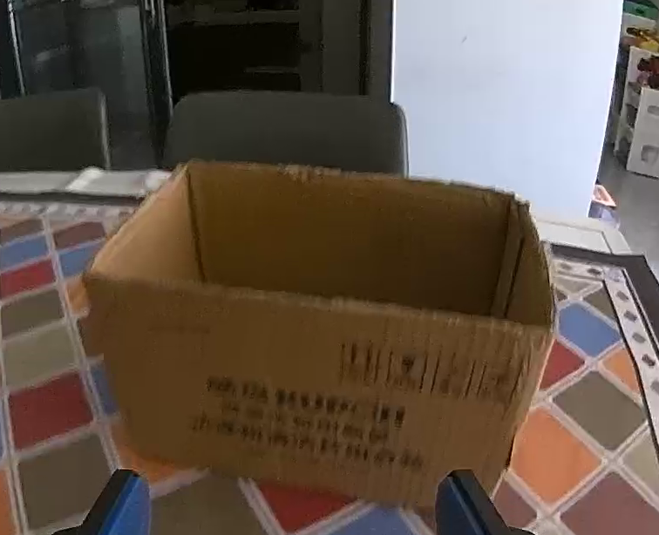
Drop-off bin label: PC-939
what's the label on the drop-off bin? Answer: PC-939
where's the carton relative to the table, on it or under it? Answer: on the table
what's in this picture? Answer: An open cardboard box with dark printing on its front sits on a table with a colorful diamond-patterned covering, with dark chairs behind it and two gripper tips at the bottom edge.
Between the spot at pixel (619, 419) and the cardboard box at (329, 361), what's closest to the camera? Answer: cardboard box at (329, 361)
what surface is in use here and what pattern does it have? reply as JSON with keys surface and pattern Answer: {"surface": "covered table", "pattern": "multicolored diamonds"}
